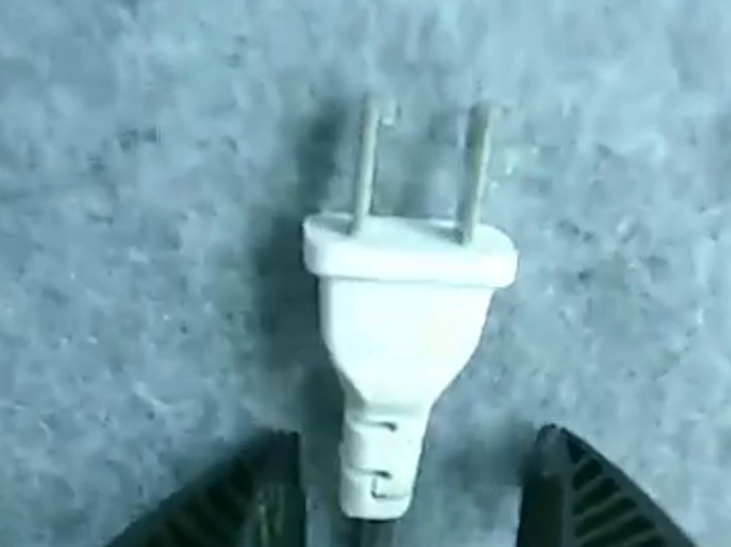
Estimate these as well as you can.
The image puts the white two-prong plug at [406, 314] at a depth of 12 centimetres.
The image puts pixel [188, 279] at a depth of 13 centimetres.
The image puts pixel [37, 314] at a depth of 13 centimetres.
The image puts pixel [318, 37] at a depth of 13 centimetres.
